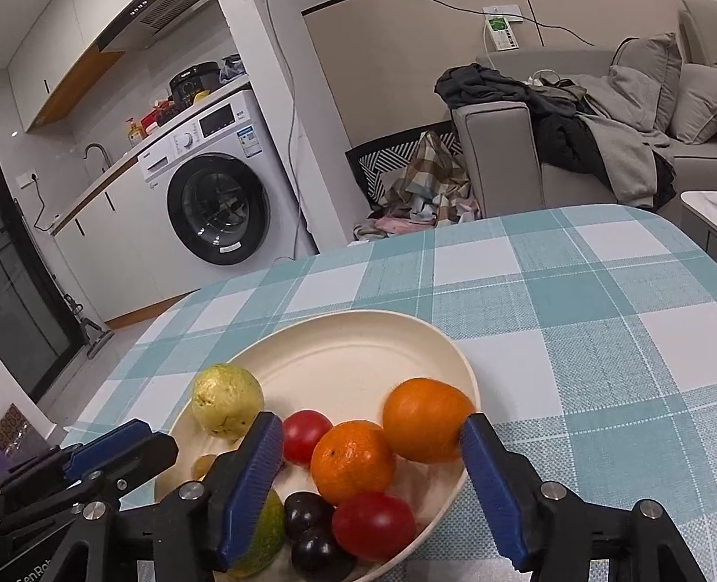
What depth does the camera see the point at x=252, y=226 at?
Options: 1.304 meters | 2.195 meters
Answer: 1.304 meters
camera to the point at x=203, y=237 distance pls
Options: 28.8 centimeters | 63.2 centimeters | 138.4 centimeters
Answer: 138.4 centimeters
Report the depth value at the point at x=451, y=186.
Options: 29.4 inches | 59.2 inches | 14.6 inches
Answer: 59.2 inches
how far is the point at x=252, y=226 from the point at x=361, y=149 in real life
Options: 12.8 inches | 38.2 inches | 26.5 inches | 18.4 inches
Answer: 26.5 inches
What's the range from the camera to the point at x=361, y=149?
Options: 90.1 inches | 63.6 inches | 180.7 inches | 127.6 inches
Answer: 63.6 inches
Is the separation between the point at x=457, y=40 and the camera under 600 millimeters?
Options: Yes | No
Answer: No
